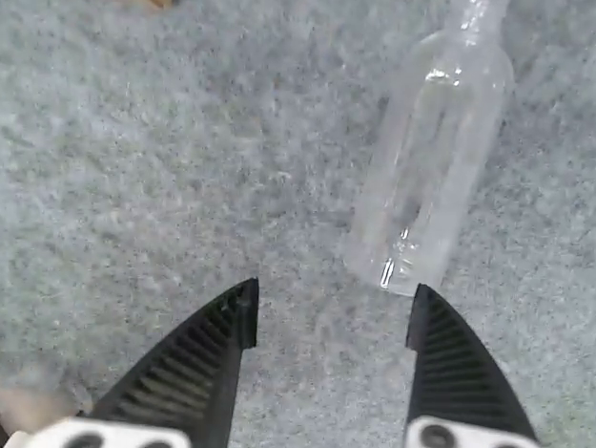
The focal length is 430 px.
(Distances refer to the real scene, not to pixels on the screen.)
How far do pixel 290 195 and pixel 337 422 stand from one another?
0.128 meters

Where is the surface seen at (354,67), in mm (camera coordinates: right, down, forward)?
(23, -65, 178)

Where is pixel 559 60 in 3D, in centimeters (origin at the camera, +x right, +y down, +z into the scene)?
(11.1, -6.9, 18.2)

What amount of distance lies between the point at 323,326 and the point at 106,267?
106 millimetres

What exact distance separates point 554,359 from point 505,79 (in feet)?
0.500

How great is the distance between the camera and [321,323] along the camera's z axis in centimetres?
21.3

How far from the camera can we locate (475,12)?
0.174 meters

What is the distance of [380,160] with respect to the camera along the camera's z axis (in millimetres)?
190

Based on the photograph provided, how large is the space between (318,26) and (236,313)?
0.119 metres

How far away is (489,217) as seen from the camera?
0.203 m

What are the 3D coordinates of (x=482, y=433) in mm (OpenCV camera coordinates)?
(32, 36, 74)

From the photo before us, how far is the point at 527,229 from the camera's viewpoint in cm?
20.6

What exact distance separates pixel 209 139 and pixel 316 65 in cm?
5.4

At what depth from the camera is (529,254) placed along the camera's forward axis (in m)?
0.211

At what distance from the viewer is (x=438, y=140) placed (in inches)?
7.44

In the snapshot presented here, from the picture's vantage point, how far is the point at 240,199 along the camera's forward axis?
19.2 cm

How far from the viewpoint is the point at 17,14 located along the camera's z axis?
0.544 ft

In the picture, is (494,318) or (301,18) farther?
(494,318)

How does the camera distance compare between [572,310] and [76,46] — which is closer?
[76,46]

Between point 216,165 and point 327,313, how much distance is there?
89 millimetres
